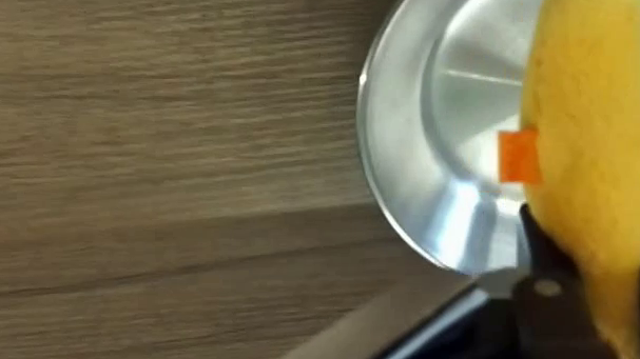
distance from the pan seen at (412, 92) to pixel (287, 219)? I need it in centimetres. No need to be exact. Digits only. 8
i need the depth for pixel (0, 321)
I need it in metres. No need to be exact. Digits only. 0.32
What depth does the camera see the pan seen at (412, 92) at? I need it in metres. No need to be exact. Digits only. 0.24
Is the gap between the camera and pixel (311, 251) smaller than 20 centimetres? no
